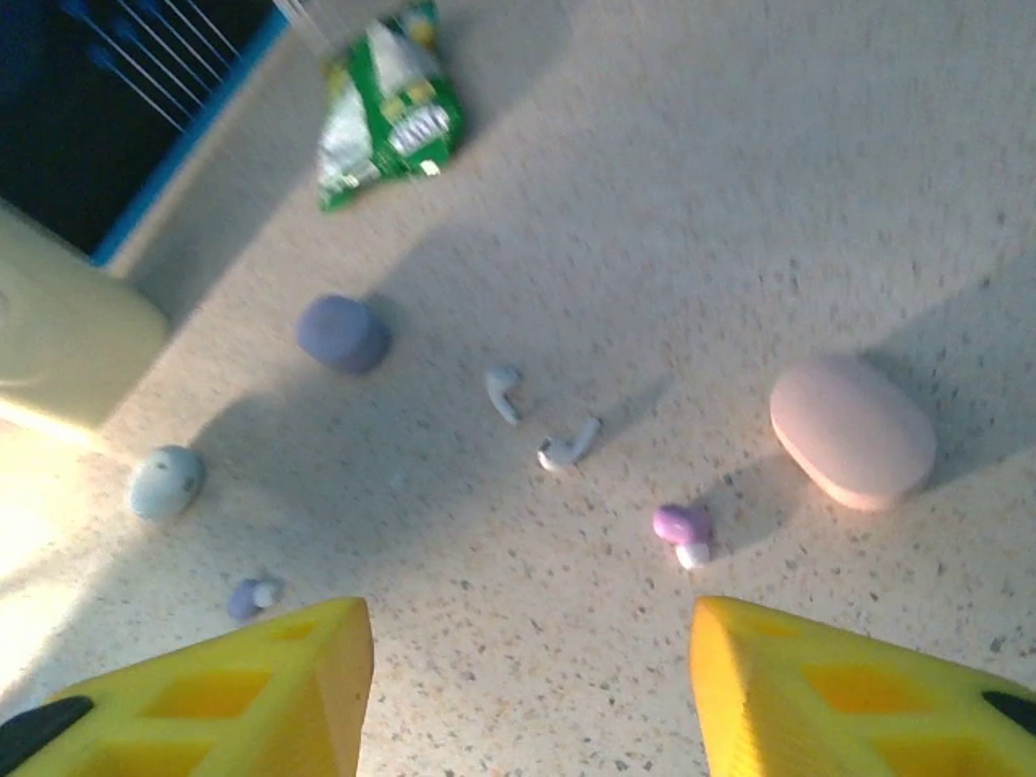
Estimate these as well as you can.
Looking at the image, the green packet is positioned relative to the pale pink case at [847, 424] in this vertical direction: up.
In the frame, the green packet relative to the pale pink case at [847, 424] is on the left.
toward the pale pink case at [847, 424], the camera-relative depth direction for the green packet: closer
